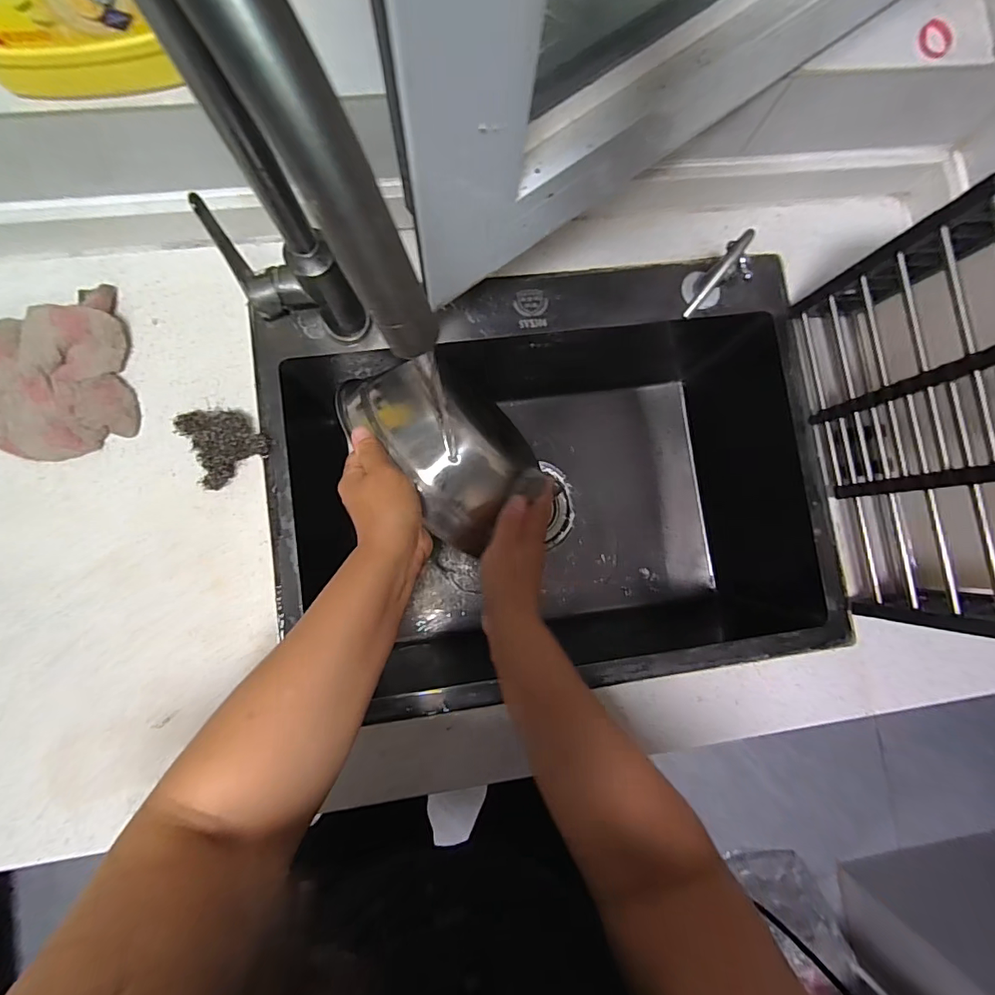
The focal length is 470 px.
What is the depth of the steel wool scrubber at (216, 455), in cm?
45.7
